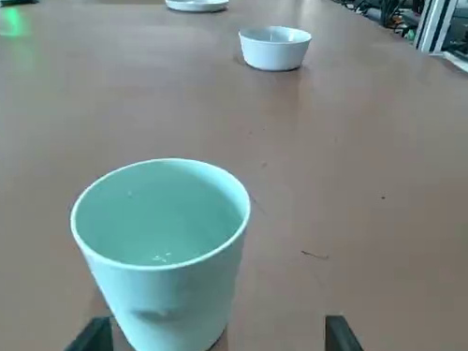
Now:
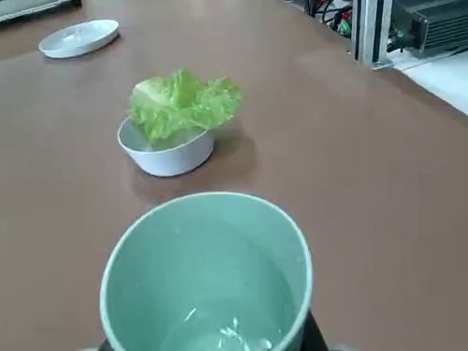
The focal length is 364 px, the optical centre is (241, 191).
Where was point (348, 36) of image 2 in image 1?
[412, 39]
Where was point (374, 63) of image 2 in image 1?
[431, 51]
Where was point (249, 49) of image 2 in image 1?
[332, 32]
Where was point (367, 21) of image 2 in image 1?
[431, 20]
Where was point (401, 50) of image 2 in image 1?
[452, 53]
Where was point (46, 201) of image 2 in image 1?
[172, 65]
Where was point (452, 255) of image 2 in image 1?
[463, 131]
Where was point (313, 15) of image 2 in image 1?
[385, 27]
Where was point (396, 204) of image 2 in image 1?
[429, 108]
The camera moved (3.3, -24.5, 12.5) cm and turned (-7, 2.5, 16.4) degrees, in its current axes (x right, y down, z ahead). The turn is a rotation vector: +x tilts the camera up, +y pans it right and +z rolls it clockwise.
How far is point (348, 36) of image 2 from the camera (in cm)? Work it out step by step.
In image 1: (412, 39)
Lens distortion: small
Corrected for the turn = (412, 39) rotated by (7, -2.5, -16.4) degrees = (346, -56)
Shift in y = -56 − 36 = -92 px
Pixels from centre = -56 − 191 = -247 px
Depth = (focal length × move down − pixels from centre × move ahead) ÷ shift = (364 × (-24.5) − (-247) × 12.5) ÷ (-92) = (-8918 − (-3087.5)) ÷ (-92) = -5830.5 ÷ (-92) = 63.4 cm
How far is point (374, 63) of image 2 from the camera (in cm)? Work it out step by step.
In image 1: (431, 51)
Lens distortion: small
Corrected for the turn = (431, 51) rotated by (7, -2.5, -16.4) degrees = (368, -48)
Shift in y = -48 − 63 = -111 px
Pixels from centre = -48 − 191 = -239 px
Depth = (focal length × move down − pixels from centre × move ahead) ÷ shift = (364 × (-24.5) − (-239) × 12.5) ÷ (-111) = (-8918 − (-2987.5)) ÷ (-111) = -5930.5 ÷ (-111) = 53.4 cm
